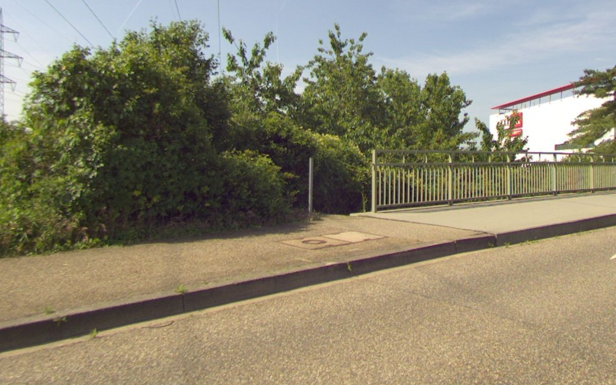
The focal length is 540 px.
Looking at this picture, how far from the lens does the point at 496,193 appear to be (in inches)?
620

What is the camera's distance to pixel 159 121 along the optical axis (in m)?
8.29

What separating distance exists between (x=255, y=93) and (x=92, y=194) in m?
9.83

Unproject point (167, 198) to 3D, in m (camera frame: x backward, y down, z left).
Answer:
(-8.01, 0.08, 2.04)

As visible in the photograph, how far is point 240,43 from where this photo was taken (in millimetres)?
14734

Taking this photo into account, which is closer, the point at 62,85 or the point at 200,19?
the point at 62,85

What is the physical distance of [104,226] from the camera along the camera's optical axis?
735 cm

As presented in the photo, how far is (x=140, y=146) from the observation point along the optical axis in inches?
305

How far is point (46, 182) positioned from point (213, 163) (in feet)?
8.12

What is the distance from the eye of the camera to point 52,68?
24.1ft

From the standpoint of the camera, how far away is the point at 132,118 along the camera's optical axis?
777 cm

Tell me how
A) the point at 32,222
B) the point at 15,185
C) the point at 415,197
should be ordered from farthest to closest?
the point at 415,197
the point at 15,185
the point at 32,222

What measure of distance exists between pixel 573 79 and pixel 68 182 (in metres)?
45.2

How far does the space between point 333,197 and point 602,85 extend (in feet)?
125

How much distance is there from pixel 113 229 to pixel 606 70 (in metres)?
44.9

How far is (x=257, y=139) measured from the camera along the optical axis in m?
11.0

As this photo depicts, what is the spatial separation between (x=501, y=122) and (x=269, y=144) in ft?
30.9

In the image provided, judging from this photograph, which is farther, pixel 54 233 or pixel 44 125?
pixel 44 125

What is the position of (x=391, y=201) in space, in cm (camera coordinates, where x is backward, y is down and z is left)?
(-1097, 17, -170)

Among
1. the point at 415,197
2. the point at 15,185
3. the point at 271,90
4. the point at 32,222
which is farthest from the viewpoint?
the point at 271,90

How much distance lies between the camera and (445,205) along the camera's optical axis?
11.7 meters

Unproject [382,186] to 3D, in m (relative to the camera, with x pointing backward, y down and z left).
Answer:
(-10.85, -0.12, -1.51)

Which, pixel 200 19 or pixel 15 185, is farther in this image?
pixel 200 19
